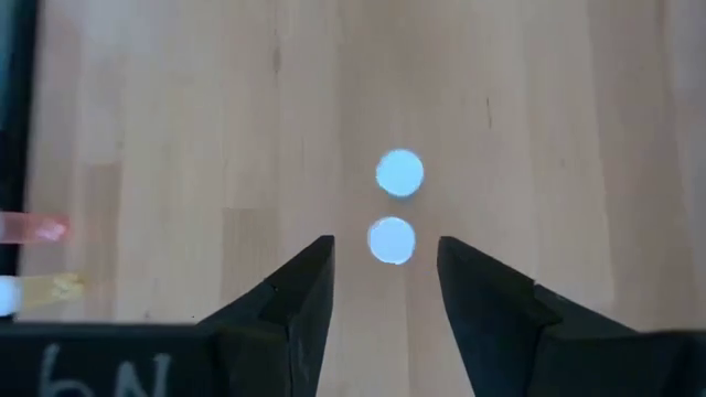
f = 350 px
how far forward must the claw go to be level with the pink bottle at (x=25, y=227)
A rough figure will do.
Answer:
Projected onto the approach axis, the distance from the fingertips to the pink bottle at (x=25, y=227) comes to 7 inches.
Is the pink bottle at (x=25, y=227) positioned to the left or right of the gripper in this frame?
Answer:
The pink bottle at (x=25, y=227) is positioned to the gripper's left.
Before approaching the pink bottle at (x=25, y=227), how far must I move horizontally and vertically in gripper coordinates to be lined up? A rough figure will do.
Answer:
In the gripper's own frame, pointing the fingers straight at the pink bottle at (x=25, y=227) calls for a shift of 11 inches to the left and 3 inches down.
